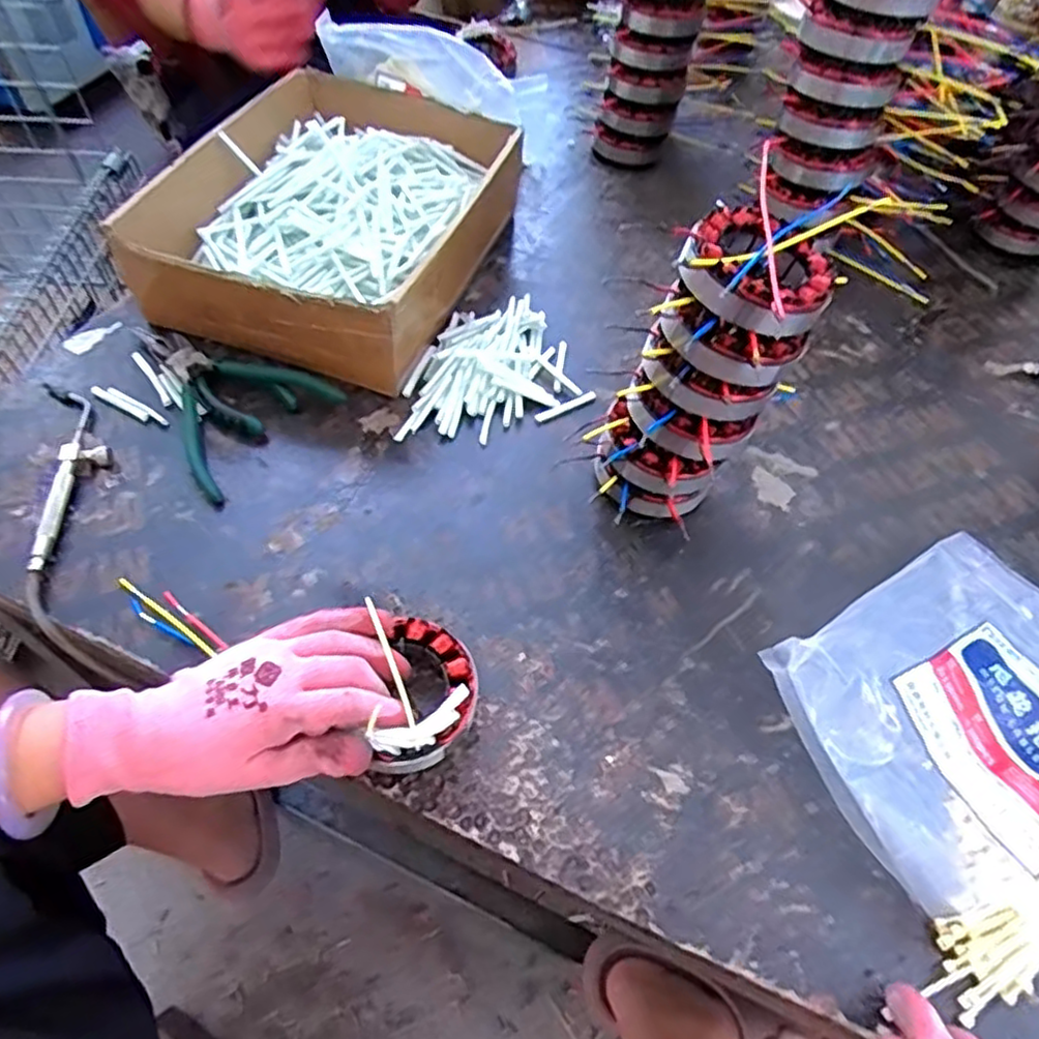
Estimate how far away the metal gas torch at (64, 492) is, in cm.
49.6
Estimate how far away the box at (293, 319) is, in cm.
64.4
